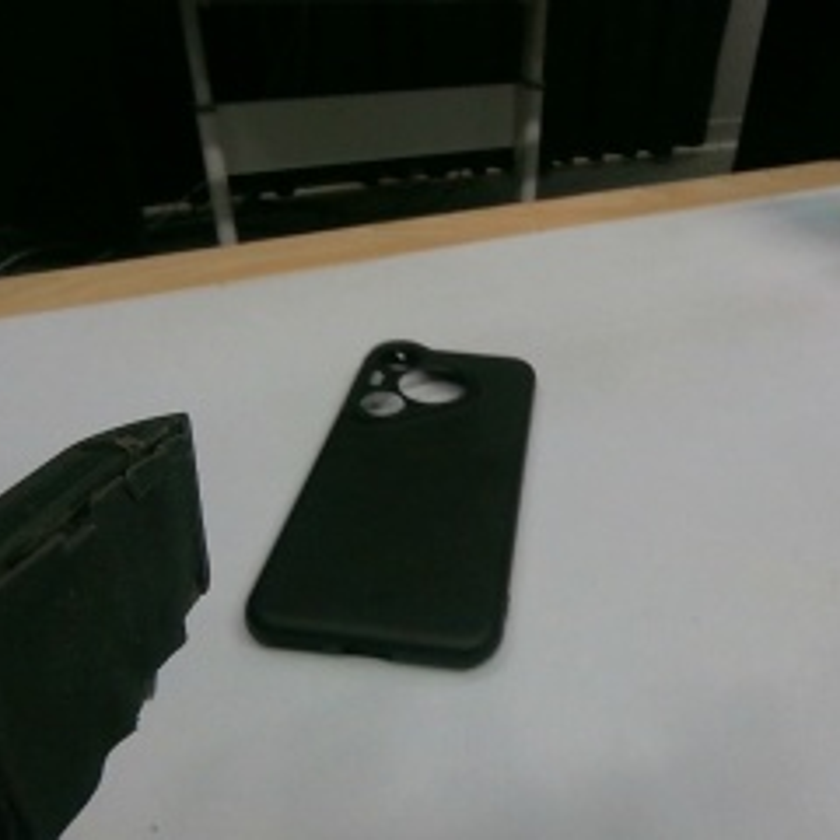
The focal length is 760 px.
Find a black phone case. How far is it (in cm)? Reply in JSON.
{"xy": [383, 582], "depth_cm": 23.4}
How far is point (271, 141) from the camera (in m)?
1.649
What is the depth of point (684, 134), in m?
2.626
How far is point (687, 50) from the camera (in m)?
2.458
